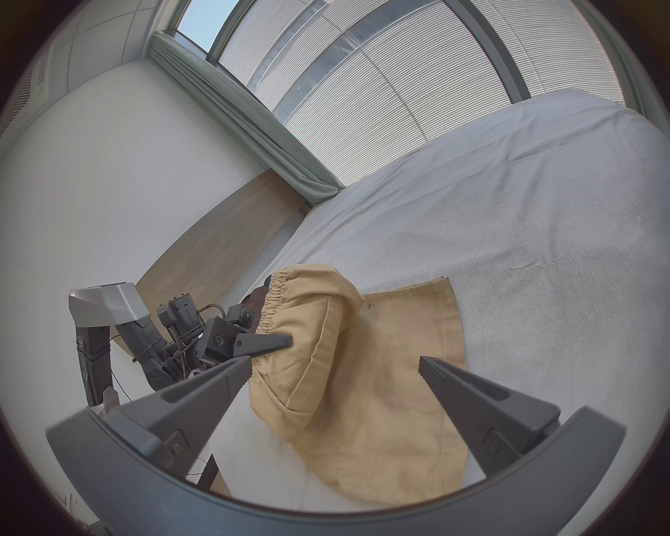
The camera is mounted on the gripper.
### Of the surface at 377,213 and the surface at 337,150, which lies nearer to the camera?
the surface at 377,213

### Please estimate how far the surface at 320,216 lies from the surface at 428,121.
88.4 cm

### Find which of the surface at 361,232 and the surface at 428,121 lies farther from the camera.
the surface at 428,121

